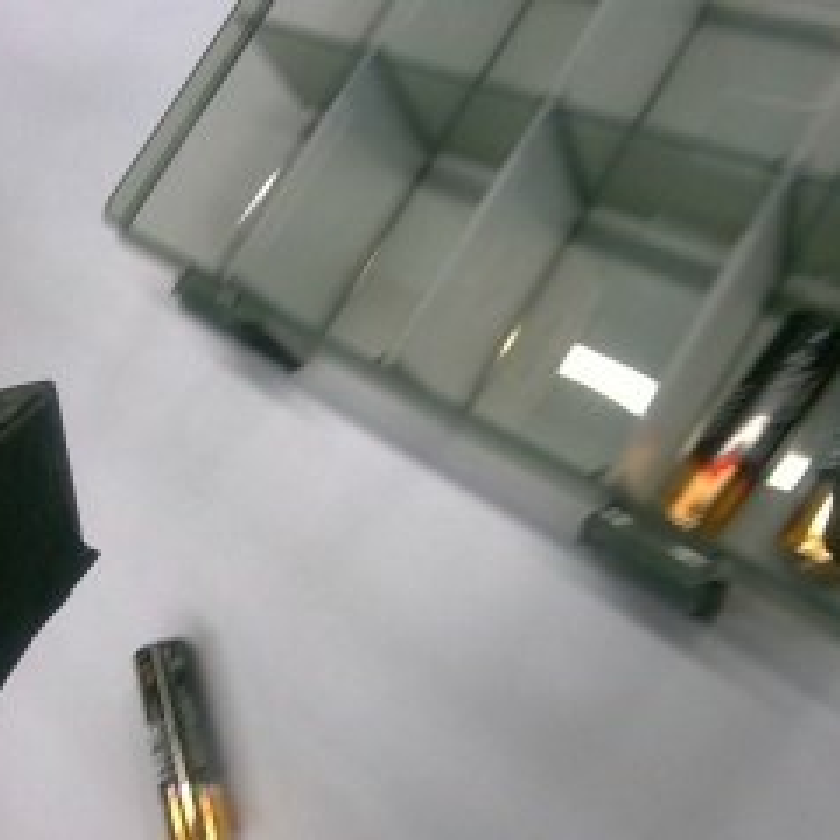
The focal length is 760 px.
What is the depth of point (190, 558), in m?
0.20
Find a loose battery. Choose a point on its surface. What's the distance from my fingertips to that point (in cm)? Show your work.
Where the fingertips would meet: at (454, 464), depth ~ 11.2 cm
Loose battery: at (183, 750), depth ~ 17.7 cm
Forward = object depth - fingertip depth = 17.7 - 11.2 = 6.5 cm
Right of the fingertips ~ -5.8 cm
Down from the fingertips ~ 7.1 cm
Total distance = sqrt(forward**2 + right**2 + down**2) = sqrt(6.5**2 + (-5.8)**2 + 7.1**2) = 11.2 cm
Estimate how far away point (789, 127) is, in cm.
17.3
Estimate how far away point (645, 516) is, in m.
0.12
